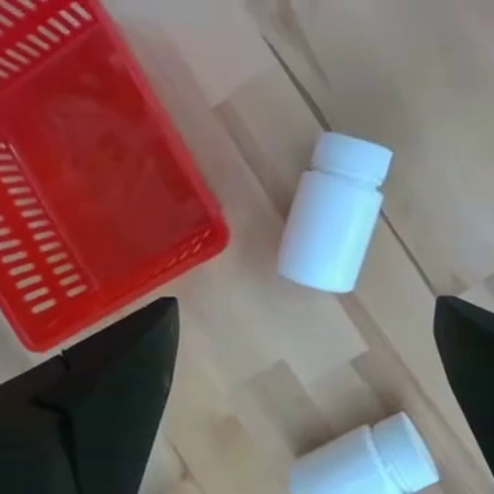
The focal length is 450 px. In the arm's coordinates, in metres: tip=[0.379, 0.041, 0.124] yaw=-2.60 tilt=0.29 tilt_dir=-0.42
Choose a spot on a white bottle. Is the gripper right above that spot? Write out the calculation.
White bottle: pixel (338, 201)
Spot straight below the gripper: (336, 260)
Offset right in the picture ~ 0.000 m
Offset up in the picture ~ 0.027 m
Picture right, in the arm's axes = (cos(yaw), sin(yaw)) = (cos(-2.60), sin(-2.60)) = (-0.857, -0.516)
Picture up, in the arm's axes = (-sin(yaw), cos(yaw)) = (0.516, -0.857)
Move = offset right * picture right + offset up * picture up = 0.000 * (-0.857, -0.516) + 0.027 * (0.516, -0.857) = (0.014, -0.023) m
Target = tip + move = (0.379, 0.041) + (0.014, -0.023) = (0.393, 0.018) m
Length of the move = sqrt(0.014**2 + (-0.023)**2) = 0.027 m
Lined up (within 0.02 m)? 0.027 >= 0.02, so no
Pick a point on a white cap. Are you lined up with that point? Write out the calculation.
White cap: pixel (350, 157)
Spot straight below the gripper: (336, 260)
Offset right in the picture ~ 0.005 m
Offset up in the picture ~ 0.046 m
Picture right, in the arm's axes = (cos(yaw), sin(yaw)) = (cos(-2.60), sin(-2.60)) = (-0.857, -0.516)
Picture up, in the arm's axes = (-sin(yaw), cos(yaw)) = (0.516, -0.857)
Move = offset right * picture right + offset up * picture up = 0.005 * (-0.857, -0.516) + 0.046 * (0.516, -0.857) = (0.019, -0.042) m
Target = tip + move = (0.379, 0.041) + (0.019, -0.042) = (0.398, -0.001) m
Length of the move = sqrt(0.019**2 + (-0.042)**2) = 0.046 m
Lined up (within 0.02 m)? 0.046 >= 0.02, so no
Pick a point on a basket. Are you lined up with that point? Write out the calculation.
Basket: pixel (8, 87)
Spot straight below the gripper: (336, 260)
Offset right in the picture ~ -0.185 m
Offset up in the picture ~ 0.089 m
Picture right, in the arm's axes = (cos(yaw), sin(yaw)) = (cos(-2.60), sin(-2.60)) = (-0.857, -0.516)
Picture up, in the arm's axes = (-sin(yaw), cos(yaw)) = (0.516, -0.857)
Move = offset right * picture right + offset up * picture up = -0.185 * (-0.857, -0.516) + 0.089 * (0.516, -0.857) = (0.204, 0.019) m
Target = tip + move = (0.379, 0.041) + (0.204, 0.019) = (0.583, 0.060) m
Length of the move = sqrt(0.204**2 + 0.019**2) = 0.205 m
Lined up (within 0.02 m)? 0.205 >= 0.02, so no
